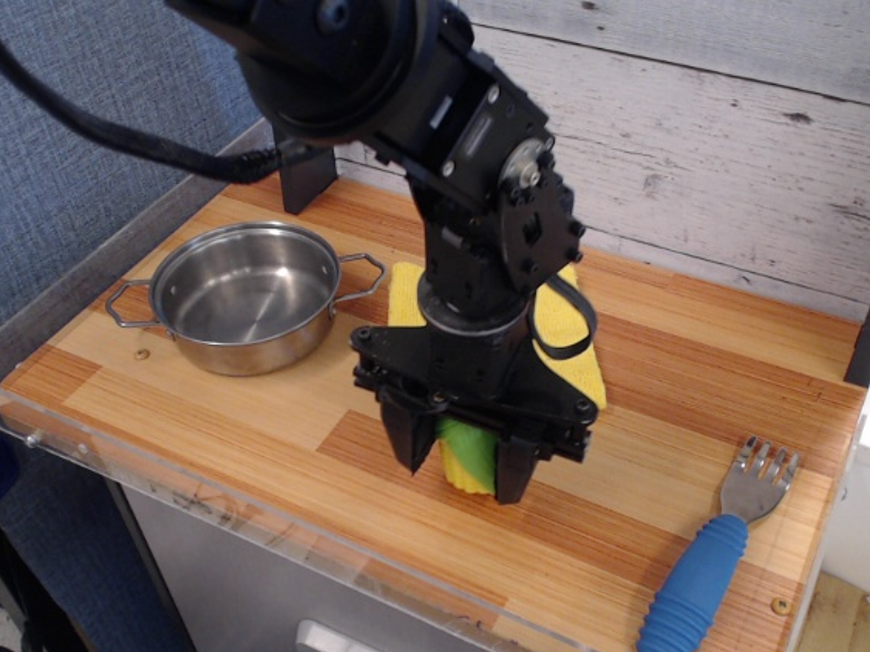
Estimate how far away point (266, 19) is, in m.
0.18
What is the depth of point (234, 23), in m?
0.18
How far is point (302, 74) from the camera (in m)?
0.20
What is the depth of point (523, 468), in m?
0.37
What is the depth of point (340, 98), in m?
0.20
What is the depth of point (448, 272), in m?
0.31
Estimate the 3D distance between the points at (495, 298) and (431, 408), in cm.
8.3
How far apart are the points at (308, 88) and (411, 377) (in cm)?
17.7
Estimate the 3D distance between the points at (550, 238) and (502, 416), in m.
0.09
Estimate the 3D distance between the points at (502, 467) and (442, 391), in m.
0.04
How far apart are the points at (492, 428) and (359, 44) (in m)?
0.21
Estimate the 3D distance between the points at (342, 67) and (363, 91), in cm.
0.7
